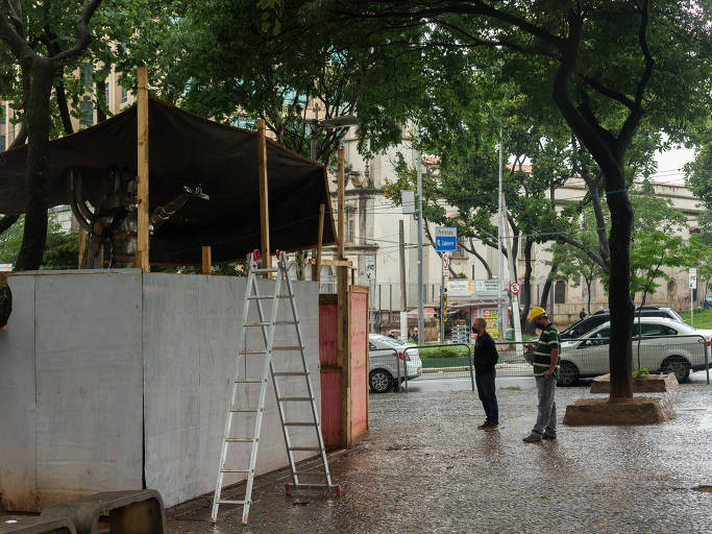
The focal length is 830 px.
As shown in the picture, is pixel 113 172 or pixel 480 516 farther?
pixel 113 172

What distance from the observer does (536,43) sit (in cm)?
1501

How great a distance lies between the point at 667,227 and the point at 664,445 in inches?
1337

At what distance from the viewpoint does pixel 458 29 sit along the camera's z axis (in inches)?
578

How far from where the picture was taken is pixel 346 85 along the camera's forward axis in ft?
68.5

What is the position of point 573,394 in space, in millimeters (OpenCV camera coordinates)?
(5184, 3038, 19828)

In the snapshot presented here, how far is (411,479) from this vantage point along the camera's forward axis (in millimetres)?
9764

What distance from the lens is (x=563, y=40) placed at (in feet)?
45.4

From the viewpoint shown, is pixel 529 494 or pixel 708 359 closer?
pixel 529 494

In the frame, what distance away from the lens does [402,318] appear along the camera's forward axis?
50179 mm

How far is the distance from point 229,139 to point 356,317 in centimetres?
412

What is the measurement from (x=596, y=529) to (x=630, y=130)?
938 centimetres

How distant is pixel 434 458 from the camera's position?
11.3 meters

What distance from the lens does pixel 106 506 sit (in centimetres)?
617

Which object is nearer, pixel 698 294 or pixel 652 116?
pixel 652 116

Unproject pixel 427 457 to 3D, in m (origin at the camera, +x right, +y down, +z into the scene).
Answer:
(0.98, 2.59, 11.37)

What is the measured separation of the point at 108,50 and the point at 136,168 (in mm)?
7781

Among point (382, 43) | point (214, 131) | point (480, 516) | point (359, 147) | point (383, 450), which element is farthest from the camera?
point (359, 147)

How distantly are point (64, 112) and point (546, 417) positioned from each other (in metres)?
10.4

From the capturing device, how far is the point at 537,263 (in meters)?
64.8

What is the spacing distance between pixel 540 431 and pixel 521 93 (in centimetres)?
764

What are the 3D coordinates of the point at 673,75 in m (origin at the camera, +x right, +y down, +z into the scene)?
(5.77, -3.47, 15.13)

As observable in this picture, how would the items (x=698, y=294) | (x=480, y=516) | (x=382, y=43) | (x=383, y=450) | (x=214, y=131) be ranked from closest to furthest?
(x=480, y=516) < (x=214, y=131) < (x=383, y=450) < (x=382, y=43) < (x=698, y=294)
